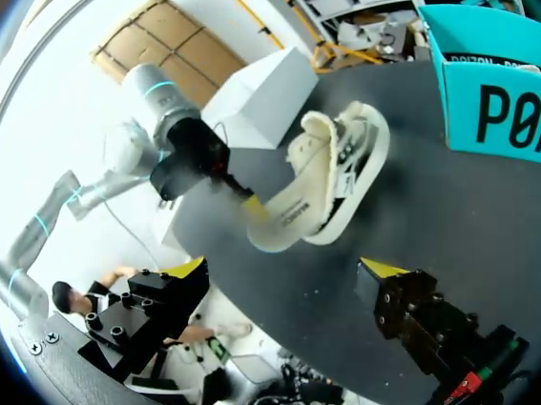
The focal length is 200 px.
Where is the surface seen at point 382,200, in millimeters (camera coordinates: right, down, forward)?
(165, -1, 268)

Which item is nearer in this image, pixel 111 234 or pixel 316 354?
pixel 316 354

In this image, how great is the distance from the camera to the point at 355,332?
0.685 ft

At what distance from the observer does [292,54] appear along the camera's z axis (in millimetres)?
452

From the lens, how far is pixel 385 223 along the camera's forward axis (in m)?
0.251

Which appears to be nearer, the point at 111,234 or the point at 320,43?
the point at 111,234

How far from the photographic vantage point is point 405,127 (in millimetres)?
284

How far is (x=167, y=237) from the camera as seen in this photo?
1143mm

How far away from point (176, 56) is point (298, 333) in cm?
173.1

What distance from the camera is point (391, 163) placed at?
0.280m

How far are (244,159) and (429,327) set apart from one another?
0.585 m

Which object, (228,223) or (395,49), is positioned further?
(395,49)

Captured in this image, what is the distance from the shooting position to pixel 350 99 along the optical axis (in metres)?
0.409

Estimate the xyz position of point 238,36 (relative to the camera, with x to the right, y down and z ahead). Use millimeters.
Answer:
(-345, -1583, 1447)

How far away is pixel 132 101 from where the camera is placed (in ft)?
0.856

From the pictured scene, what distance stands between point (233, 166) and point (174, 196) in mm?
365

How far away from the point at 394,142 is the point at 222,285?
442 millimetres
